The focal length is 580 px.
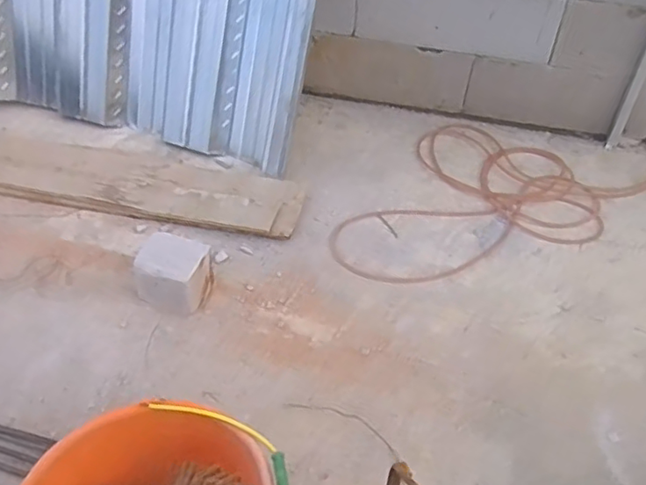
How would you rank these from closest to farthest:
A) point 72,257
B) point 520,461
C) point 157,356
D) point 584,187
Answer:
1. point 520,461
2. point 157,356
3. point 72,257
4. point 584,187

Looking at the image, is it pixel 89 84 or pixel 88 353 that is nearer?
pixel 88 353

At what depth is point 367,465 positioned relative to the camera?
1.078m

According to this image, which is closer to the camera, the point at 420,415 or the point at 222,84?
the point at 420,415

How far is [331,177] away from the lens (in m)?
1.735

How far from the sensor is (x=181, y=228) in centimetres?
153.8

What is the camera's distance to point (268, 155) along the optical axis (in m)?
1.694

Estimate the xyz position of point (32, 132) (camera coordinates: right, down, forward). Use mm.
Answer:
(-915, -349, 1906)

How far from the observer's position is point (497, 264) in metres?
1.479

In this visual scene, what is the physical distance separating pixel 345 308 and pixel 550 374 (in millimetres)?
478

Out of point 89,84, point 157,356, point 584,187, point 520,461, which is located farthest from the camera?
point 89,84

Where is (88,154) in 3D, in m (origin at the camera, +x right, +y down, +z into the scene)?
(-0.703, -0.265, 1.798)

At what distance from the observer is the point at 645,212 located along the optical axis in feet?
5.551

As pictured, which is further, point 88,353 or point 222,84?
point 222,84

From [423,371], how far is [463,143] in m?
0.982

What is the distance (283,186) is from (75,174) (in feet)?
1.917

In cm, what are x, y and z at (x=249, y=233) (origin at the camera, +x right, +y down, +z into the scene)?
(-18.9, -2.4, 152.3)

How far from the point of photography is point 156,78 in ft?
6.099

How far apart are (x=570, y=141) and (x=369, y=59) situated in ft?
2.567

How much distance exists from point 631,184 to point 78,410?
1700mm

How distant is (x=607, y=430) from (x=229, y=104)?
1341 millimetres

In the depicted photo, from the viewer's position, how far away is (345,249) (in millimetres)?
1508

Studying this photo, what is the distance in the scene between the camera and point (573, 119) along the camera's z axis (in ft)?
6.609
